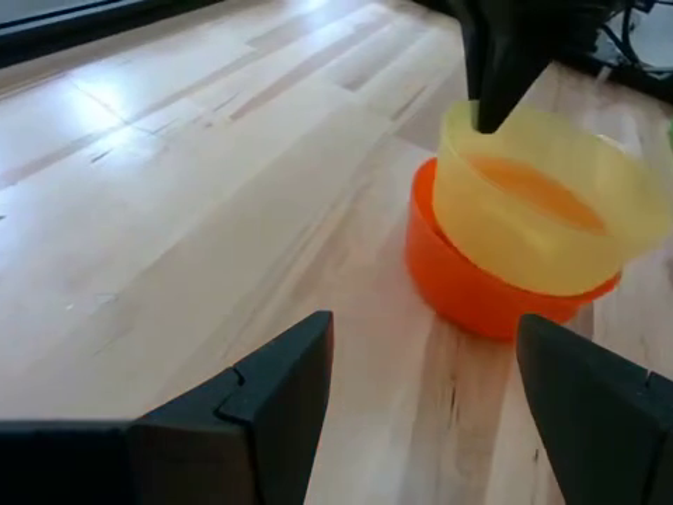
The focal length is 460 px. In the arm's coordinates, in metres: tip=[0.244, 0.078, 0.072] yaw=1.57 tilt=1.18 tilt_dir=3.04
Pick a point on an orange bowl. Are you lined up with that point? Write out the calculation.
Orange bowl: pixel (463, 286)
Going straight down, the gripper lands at: (362, 479)
Error right in the picture ≈ 0.039 m
Error up in the picture ≈ 0.081 m
Picture right, in the arm's axes = (cos(yaw), sin(yaw)) = (cos(1.57), sin(1.57)) = (0.001, 1.000)
Picture up, in the arm's axes = (-sin(yaw), cos(yaw)) = (-1.000, 0.001)
Move = error right * picture right + error up * picture up = 0.039 * (0.001, 1.000) + 0.081 * (-1.000, 0.001) = (-0.081, 0.039) m
Target = tip + move = (0.244, 0.078) + (-0.081, 0.039) = (0.163, 0.117) m
Length of the move = sqrt((-0.081)^2 + 0.039^2) = 0.090 m
Lined up (within 0.02 m)? 0.090 >= 0.02, so no
